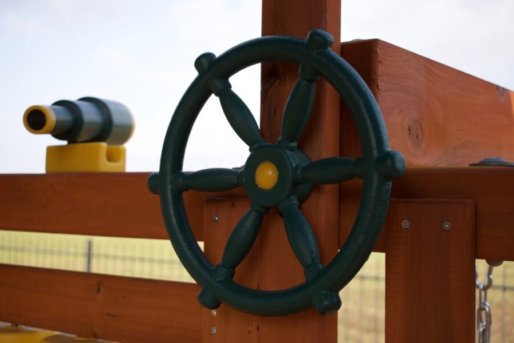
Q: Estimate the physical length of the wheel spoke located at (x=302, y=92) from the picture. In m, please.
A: 0.175 meters
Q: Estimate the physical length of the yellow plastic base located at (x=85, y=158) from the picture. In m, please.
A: 0.183 meters
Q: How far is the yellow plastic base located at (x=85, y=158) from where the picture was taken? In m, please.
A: 2.204 meters
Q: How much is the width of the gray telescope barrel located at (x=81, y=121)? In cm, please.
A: 10.2 centimeters
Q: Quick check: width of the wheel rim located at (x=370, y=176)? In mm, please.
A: 400 millimeters
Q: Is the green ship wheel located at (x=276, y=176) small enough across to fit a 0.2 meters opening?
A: No
